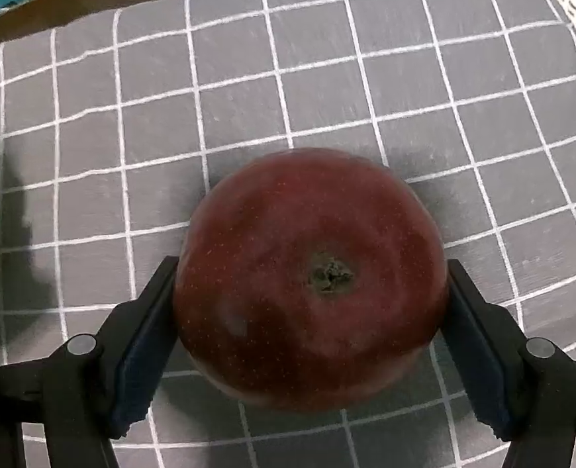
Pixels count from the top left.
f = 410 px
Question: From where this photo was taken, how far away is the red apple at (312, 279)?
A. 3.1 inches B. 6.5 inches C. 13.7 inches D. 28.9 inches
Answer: A

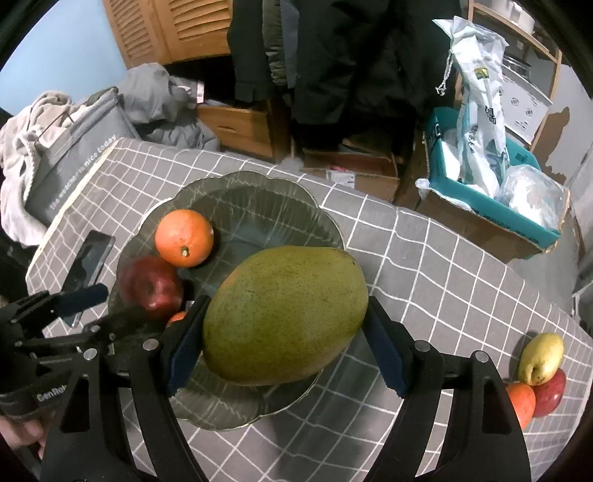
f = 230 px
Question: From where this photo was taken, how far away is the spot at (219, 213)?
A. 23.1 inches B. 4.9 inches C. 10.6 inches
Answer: C

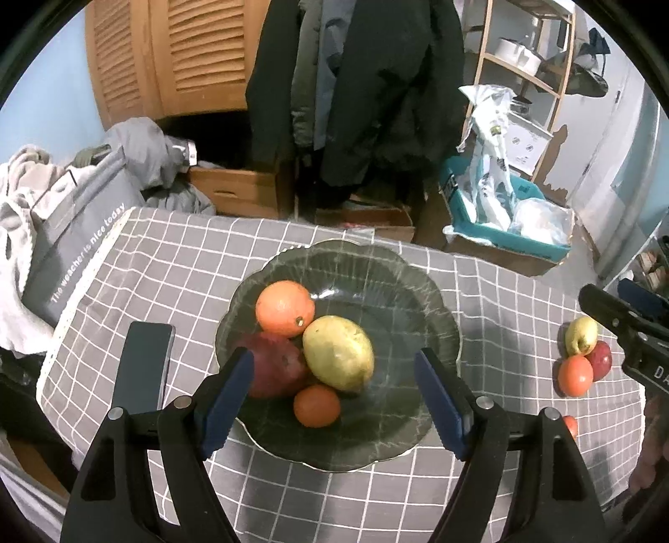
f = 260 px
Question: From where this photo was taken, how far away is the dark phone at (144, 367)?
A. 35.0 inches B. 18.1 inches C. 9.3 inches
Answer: C

